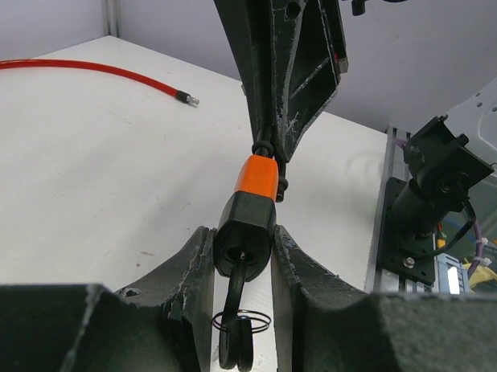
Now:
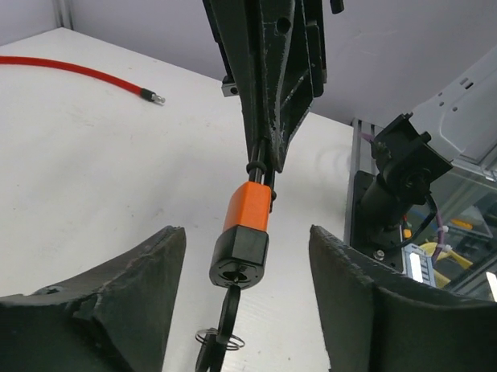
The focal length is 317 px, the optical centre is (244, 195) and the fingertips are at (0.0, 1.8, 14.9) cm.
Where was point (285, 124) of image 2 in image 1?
[300, 114]
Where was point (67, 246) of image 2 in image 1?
[98, 231]
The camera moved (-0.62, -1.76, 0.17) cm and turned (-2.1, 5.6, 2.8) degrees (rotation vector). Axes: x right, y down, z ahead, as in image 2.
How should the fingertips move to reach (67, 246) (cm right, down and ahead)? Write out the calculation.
In image 1: (98, 231)
Lens distortion: small
Without the rotation = (98, 231) rotated by (2.1, -5.6, -2.8) degrees = (61, 229)
Shift in y = 229 - 246 = -17 px
Pixels from centre = 229 - 195 = 34 px
Depth = (focal length * move down - pixels from centre * move ahead) / shift = (317 * (-1.76) - 34 * 0.17) / (-17) = (-557.92 - 5.78) / (-17) = -563.7 / (-17) = 33.2 cm
Right of the camera: about -18.8 cm
Down from the camera: about 5.4 cm
From the fingertips = (right, down, depth) - fingertips = (-18.8, 5.4, 33.2) - (0.0, 1.8, 14.9) = (-18.8, 3.6, 18.3) cm
Between the fingers? no
